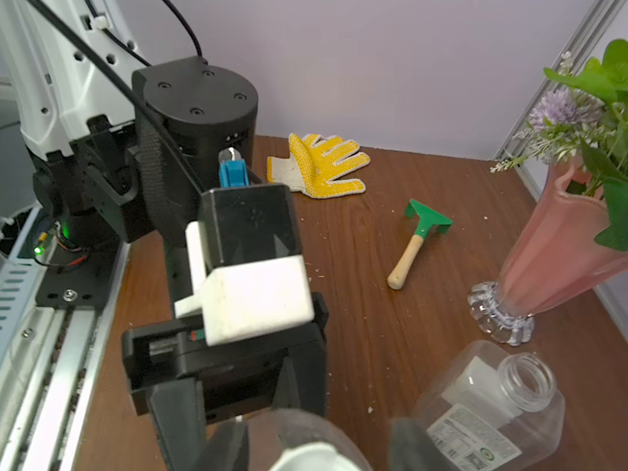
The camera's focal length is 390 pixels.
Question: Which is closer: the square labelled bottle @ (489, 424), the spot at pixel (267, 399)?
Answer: The spot at pixel (267, 399).

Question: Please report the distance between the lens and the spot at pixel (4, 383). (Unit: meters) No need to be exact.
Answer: 0.37 meters.

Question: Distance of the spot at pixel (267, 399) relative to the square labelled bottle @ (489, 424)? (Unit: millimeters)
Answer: 222 millimeters.

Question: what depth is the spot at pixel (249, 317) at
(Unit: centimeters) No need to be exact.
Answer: 13 centimeters.

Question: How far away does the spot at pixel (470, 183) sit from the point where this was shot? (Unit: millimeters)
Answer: 783 millimeters.

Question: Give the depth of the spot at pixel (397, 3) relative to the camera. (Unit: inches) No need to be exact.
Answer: 24 inches.

